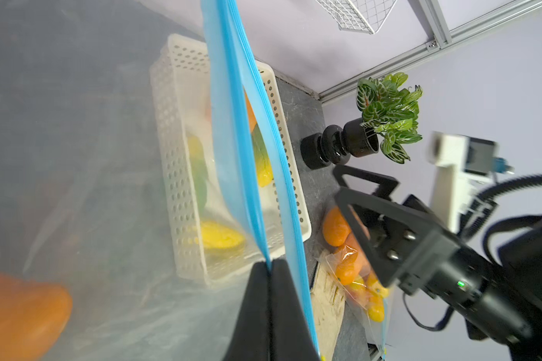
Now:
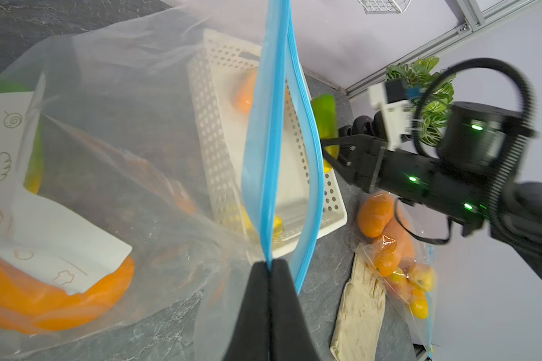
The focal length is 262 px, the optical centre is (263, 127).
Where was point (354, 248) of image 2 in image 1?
[317, 256]
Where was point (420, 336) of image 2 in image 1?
[375, 338]
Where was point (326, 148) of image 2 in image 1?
moved
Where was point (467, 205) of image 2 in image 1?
moved
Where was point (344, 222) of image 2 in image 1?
[309, 233]
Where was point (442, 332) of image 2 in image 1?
[394, 334]
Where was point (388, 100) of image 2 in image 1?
moved
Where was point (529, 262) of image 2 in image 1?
moved
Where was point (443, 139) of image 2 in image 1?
moved
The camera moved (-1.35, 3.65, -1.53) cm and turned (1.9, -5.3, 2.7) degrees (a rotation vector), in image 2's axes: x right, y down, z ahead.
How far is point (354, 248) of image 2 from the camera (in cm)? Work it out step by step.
Same point in image 1: (317, 256)
Lens distortion: small, but non-square pixels can throw off triangulation
Depth by eye ≈ 62.8 cm
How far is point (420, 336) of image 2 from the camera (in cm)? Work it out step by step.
Same point in image 1: (375, 338)
Lens distortion: small, but non-square pixels can throw off triangulation
Depth by eye ≈ 65.5 cm
